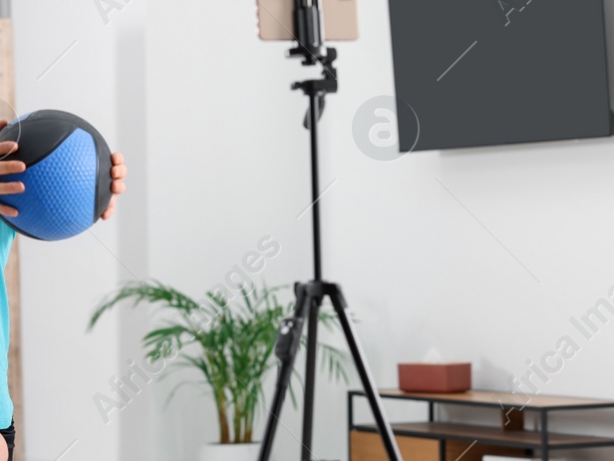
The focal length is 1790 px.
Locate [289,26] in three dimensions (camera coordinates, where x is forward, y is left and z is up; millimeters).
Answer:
(2370, 24, 266)

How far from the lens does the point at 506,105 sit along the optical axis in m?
6.02

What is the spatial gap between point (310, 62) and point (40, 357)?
17.2ft

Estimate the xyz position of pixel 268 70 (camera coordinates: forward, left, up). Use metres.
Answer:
(7.06, 0.15, 0.62)

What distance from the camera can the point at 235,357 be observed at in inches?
253

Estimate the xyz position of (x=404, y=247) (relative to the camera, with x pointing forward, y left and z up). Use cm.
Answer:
(666, -36, -7)

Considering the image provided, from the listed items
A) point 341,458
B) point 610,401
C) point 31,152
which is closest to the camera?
point 31,152

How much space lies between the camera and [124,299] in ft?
22.6

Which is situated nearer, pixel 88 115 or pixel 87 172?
pixel 87 172

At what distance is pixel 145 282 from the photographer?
268 inches

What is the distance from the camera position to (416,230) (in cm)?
659

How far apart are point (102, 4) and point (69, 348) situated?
54.8 inches

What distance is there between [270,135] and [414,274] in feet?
2.94

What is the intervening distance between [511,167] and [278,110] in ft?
4.09

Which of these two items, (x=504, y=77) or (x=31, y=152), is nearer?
(x=31, y=152)

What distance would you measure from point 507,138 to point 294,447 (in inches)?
61.5

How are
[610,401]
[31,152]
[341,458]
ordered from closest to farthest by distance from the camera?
[31,152], [610,401], [341,458]

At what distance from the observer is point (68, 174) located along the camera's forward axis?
105 inches

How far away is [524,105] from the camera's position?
596 centimetres

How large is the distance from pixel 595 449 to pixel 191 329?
5.11ft

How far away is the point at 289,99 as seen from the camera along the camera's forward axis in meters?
7.14

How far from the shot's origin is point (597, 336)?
5843mm
